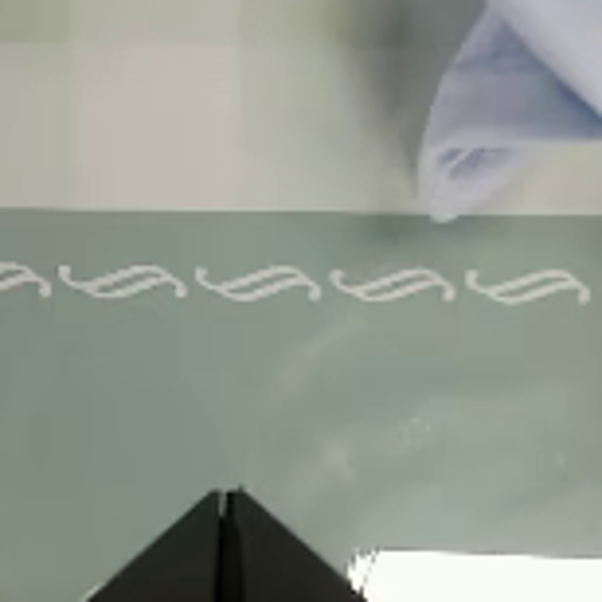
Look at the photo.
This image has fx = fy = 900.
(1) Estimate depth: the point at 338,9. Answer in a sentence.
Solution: The camera is separated from the point at 338,9 by 23 centimeters.
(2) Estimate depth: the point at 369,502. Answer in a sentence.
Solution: The camera is separated from the point at 369,502 by 28 centimeters.
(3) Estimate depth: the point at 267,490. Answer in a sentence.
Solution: The camera is separated from the point at 267,490 by 28 centimeters.
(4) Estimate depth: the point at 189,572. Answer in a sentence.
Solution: The camera is separated from the point at 189,572 by 15 centimeters.
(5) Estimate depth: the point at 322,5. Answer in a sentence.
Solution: The camera is separated from the point at 322,5 by 23 centimeters.
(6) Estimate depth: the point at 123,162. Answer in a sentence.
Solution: The camera is separated from the point at 123,162 by 24 centimeters.
